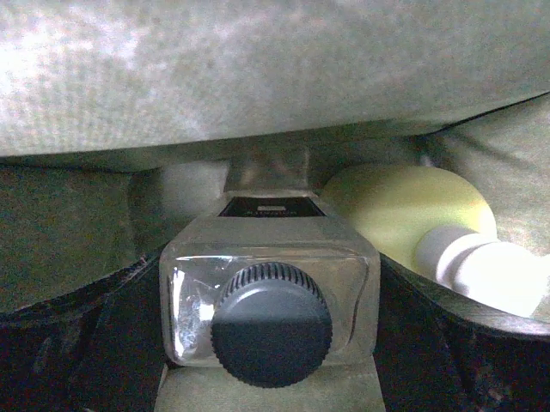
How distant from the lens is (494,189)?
0.188 metres

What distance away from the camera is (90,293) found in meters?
0.088

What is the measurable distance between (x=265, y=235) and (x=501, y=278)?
0.080 meters

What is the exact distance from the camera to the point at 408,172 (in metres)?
0.164

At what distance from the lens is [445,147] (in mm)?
221

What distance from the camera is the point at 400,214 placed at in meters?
0.154

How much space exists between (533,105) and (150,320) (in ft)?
0.600

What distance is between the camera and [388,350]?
104mm

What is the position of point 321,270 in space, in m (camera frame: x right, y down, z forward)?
(0.014, 0.018, 0.098)

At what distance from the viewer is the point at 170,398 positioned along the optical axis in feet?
0.798

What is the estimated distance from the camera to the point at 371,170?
0.197 metres

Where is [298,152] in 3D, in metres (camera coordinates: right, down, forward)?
(0.018, -0.042, 0.253)

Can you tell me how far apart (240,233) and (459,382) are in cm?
7.2

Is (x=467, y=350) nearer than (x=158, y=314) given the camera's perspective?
Yes

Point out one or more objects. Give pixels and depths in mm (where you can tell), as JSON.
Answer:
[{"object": "bag", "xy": [258, 77]}, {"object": "white cap", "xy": [497, 275], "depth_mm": 111}, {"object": "clear dark-capped bottle", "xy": [270, 300]}]

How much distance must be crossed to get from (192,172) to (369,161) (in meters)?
0.134

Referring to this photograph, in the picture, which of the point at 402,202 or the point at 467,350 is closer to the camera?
the point at 467,350
